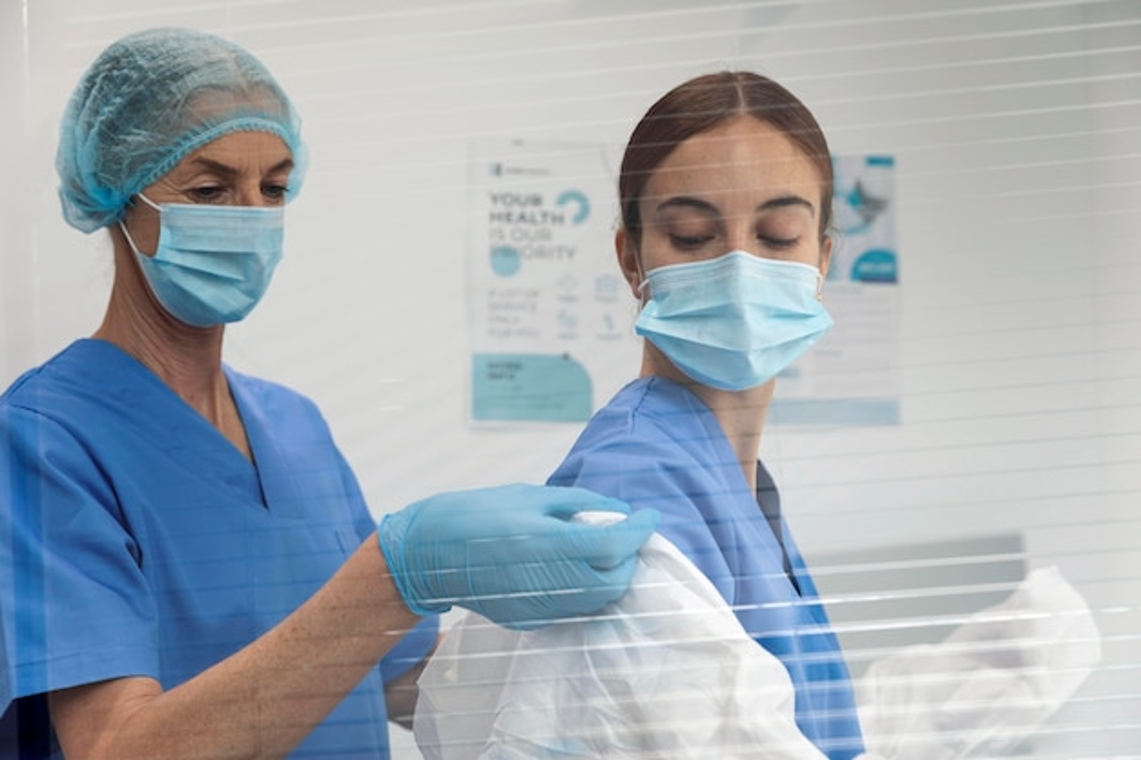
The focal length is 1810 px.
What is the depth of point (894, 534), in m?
1.420
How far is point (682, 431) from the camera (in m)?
1.416
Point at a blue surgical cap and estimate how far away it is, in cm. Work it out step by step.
Pixel: (161, 117)
Edges: (57, 164), (267, 70)
Apparent size = √((267 - 57)² + (164 - 70)²) = 230 px
Real size ≈ 19.0 cm
Distance from the camera = focal length · real size / apparent size = 1810 · 19.0 / 230 = 149.5 cm
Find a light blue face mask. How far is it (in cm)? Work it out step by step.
Pixel: (733, 318)
Edges: (637, 321), (828, 314)
Apparent size = √((828 - 637)² + (321 - 314)²) = 191 px
Real size ≈ 14.7 cm
Distance from the camera = focal length · real size / apparent size = 1810 · 14.7 / 191 = 139.3 cm
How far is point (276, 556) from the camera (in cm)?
148.1
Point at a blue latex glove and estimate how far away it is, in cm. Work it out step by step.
Pixel: (514, 554)
Edges: (383, 551), (646, 540)
Apparent size = √((646 - 383)² + (551 - 540)²) = 263 px
Real size ≈ 20.2 cm
Distance from the camera = focal length · real size / apparent size = 1810 · 20.2 / 263 = 139.0 cm
